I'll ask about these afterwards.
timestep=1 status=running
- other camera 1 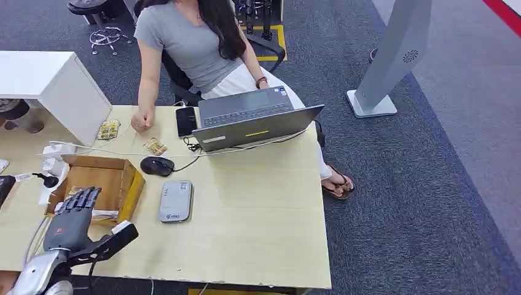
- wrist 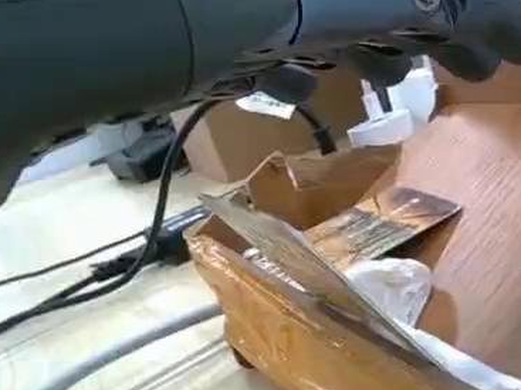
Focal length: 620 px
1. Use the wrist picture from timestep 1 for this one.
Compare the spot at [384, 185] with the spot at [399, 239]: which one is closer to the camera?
the spot at [399, 239]
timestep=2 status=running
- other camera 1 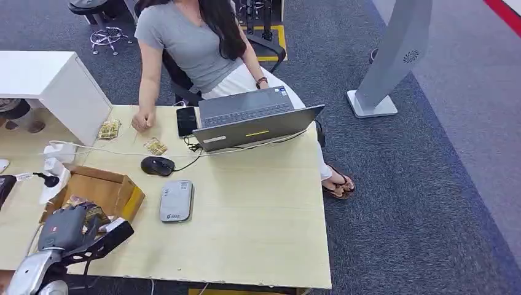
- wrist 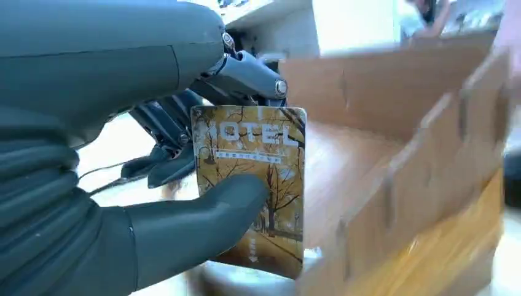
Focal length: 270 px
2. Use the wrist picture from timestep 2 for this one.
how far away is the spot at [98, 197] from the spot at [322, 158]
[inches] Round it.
14 in
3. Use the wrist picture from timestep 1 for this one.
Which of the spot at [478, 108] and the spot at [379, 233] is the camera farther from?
the spot at [478, 108]
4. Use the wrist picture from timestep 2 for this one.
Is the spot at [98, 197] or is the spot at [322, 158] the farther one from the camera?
the spot at [98, 197]
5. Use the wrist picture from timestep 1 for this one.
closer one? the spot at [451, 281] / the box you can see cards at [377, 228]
the spot at [451, 281]
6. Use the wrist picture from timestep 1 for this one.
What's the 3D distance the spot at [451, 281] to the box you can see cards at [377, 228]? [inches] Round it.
2 in
